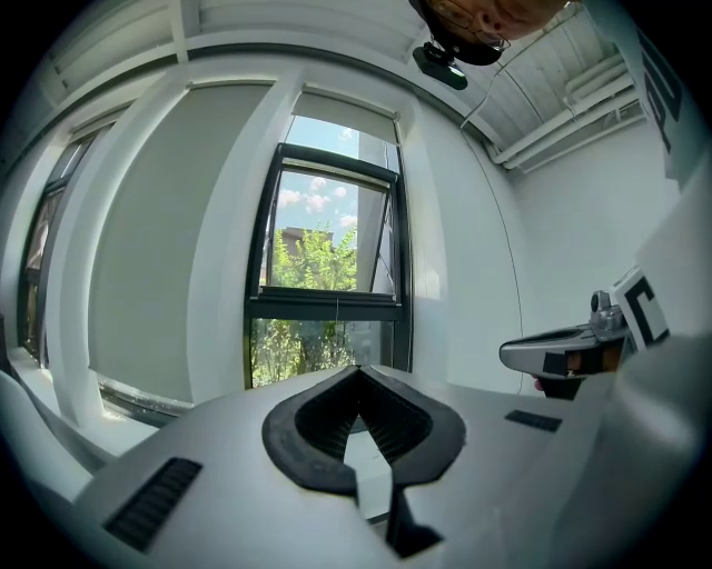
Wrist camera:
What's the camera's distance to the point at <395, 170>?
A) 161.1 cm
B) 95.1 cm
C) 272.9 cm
B) 95.1 cm
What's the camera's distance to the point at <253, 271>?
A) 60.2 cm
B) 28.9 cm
A) 60.2 cm
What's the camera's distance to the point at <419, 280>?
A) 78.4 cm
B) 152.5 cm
A) 78.4 cm
